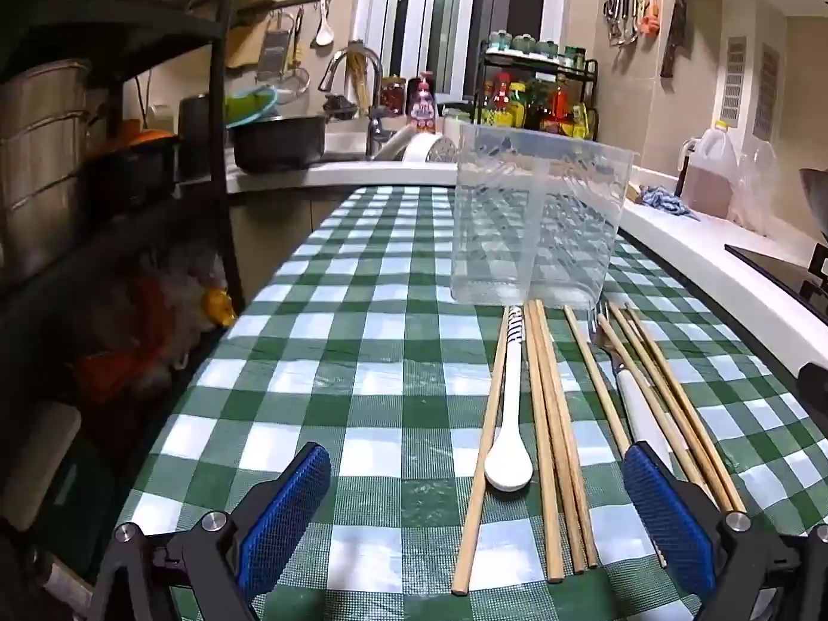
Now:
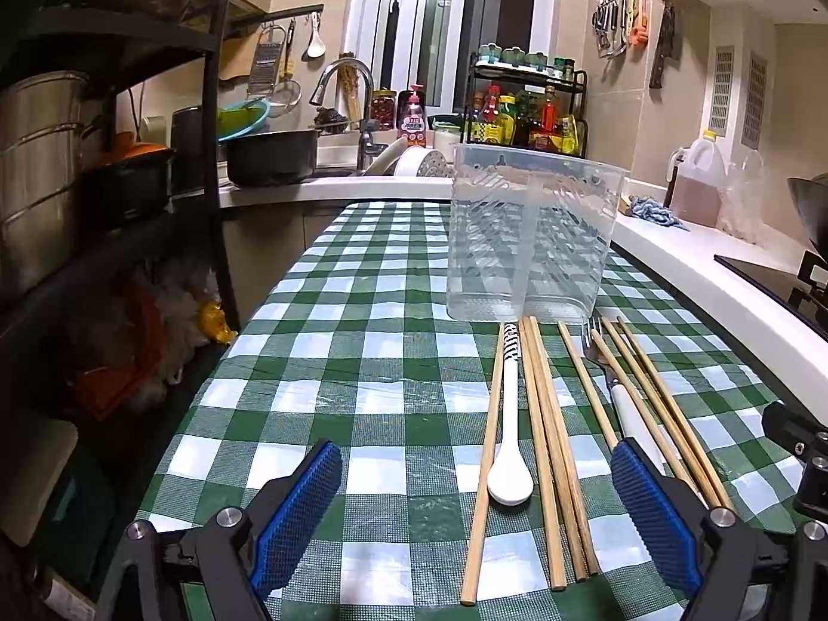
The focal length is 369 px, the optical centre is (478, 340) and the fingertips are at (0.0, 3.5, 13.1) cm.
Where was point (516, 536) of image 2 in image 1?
[512, 524]
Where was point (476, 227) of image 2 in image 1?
[481, 212]
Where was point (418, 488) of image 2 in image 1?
[414, 471]
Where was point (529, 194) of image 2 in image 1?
[534, 180]
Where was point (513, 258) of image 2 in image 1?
[519, 242]
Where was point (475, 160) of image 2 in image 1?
[482, 141]
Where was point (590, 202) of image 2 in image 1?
[599, 189]
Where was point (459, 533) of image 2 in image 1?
[454, 519]
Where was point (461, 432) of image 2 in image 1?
[460, 415]
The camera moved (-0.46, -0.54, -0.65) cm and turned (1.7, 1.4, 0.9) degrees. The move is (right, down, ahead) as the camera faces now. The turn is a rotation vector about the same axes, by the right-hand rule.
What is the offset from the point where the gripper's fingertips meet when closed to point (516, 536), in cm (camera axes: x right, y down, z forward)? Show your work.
Same point in image 1: (512, 524)
Lens distortion: noticeable, but triangulation still works here
Corrected for the turn = (512, 524) rotated by (-1.7, -1.4, -0.9) degrees = (506, 537)
Shift in x = 506 − 516 = -10 px
Pixels from centre = 506 − 478 = 28 px
Depth = (focal length × move right − pixels from centre × move ahead) ÷ shift = (369 × (-0.46) − 28 × (-0.65)) ÷ (-10) = (-169.74 − (-18.2)) ÷ (-10) = -151.54 ÷ (-10) = 15.2 cm
Right of the camera ≈ 1.7 cm
Down from the camera ≈ 9.0 cm
Offset = (right, down, depth) − fingertips = (1.7, 9.0, 15.2) − (0.0, 3.5, 13.1) = (1.7, 5.5, 2.1) cm
Between the fingers? no
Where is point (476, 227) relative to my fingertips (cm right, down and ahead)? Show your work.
Same point in image 1: (481, 212)
Lens distortion: small
Corrected for the turn = (481, 212) rotated by (-1.7, -1.4, -0.9) degrees = (470, 224)
Shift in x = 470 − 476 = -6 px, too small to triangulate
Estimated depth ≈ 29.2 cm
Right of the camera ≈ -0.2 cm
Down from the camera ≈ -9.2 cm
Offset = (right, down, depth) − fingertips = (-0.2, -9.2, 29.2) − (0.0, 3.5, 13.1) = (-0.2, -12.7, 16.1) cm
Between the fingers? no
